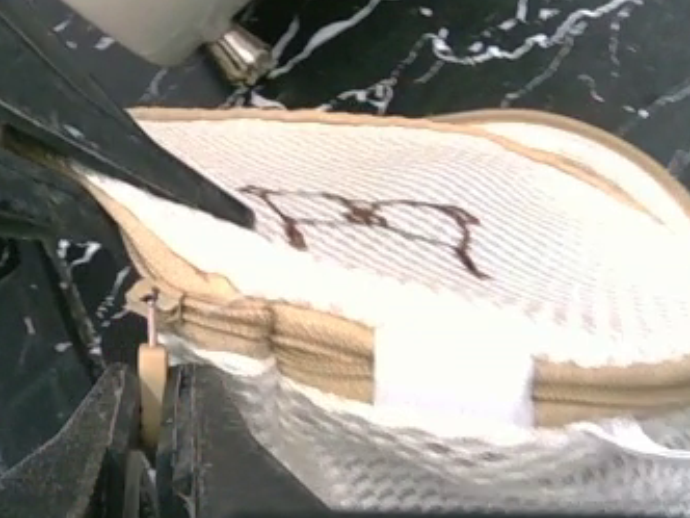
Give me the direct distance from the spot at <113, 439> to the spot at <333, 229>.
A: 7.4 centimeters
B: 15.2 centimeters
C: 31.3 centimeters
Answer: A
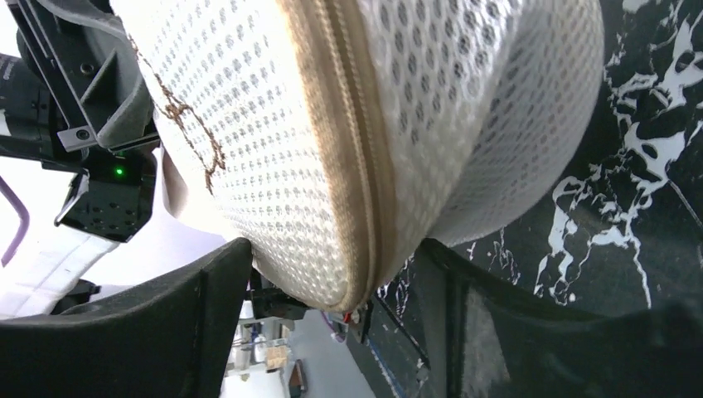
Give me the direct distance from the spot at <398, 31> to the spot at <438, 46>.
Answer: 1.0 centimeters
